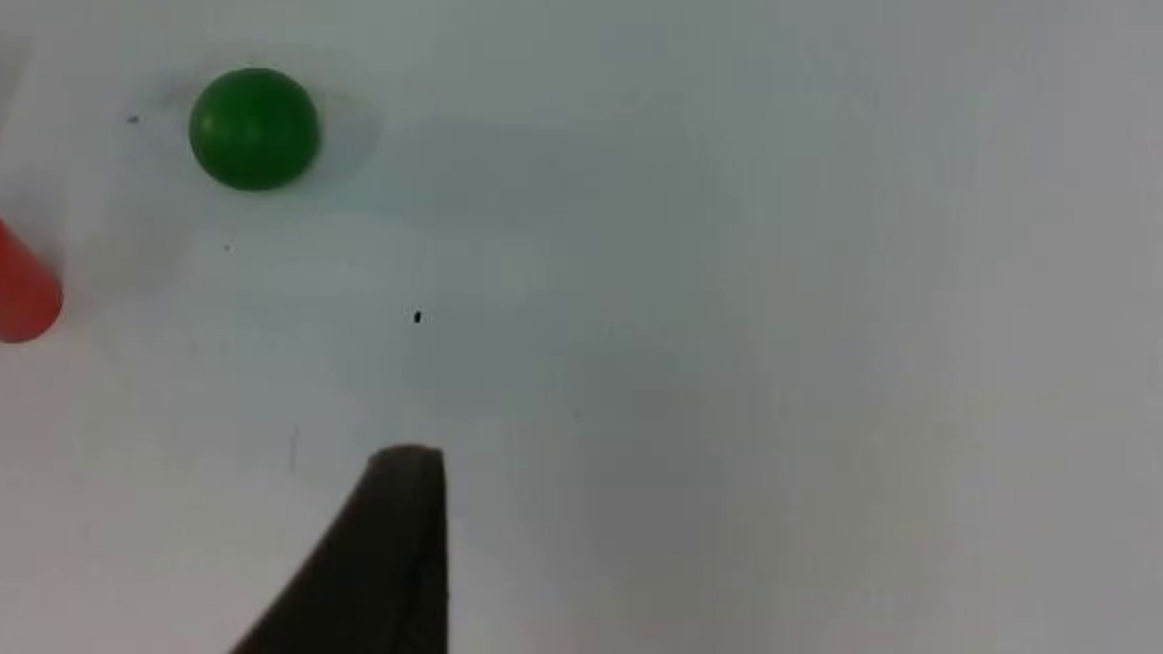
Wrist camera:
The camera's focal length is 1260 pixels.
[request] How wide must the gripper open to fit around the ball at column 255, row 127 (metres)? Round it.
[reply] 0.05 metres
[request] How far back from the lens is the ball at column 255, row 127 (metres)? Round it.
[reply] 0.43 metres
